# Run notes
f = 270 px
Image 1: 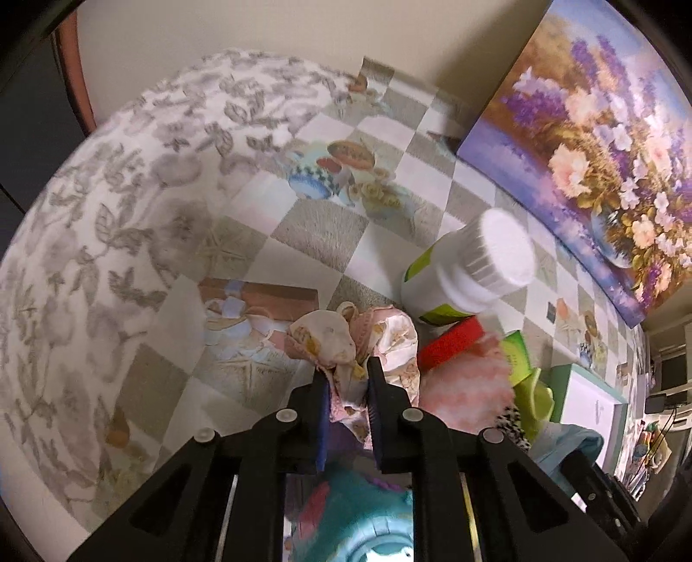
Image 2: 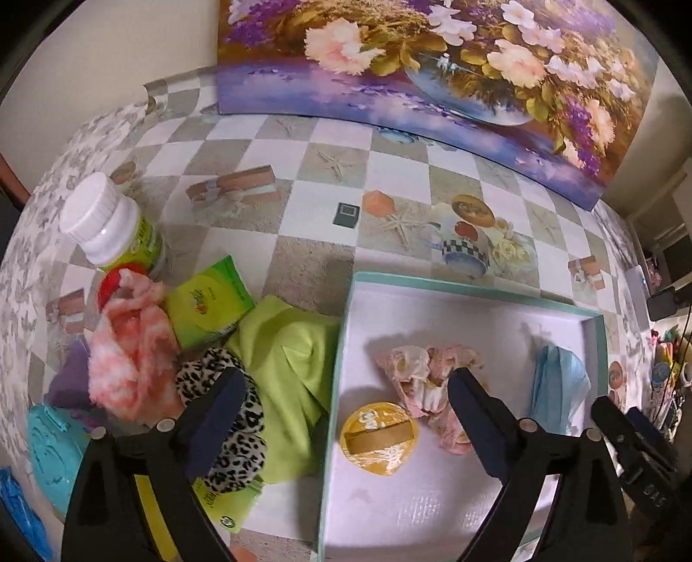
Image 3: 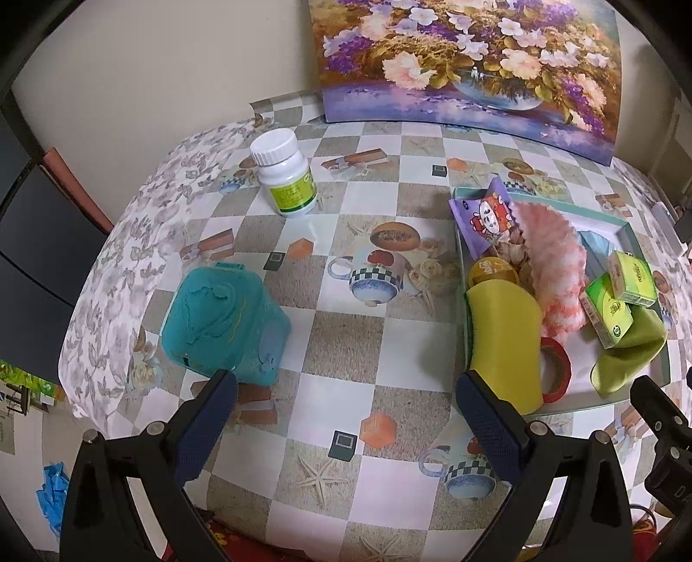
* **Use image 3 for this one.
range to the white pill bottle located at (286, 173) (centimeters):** 25.3
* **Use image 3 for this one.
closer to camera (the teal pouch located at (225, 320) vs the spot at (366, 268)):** teal pouch located at (225, 320)
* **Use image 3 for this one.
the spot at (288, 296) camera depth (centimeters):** 26.7
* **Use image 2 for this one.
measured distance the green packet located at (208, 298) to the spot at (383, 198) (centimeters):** 17.6
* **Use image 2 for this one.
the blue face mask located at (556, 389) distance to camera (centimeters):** 16.2
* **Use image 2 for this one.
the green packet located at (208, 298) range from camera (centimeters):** 16.9
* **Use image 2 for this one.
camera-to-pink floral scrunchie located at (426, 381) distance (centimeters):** 15.8
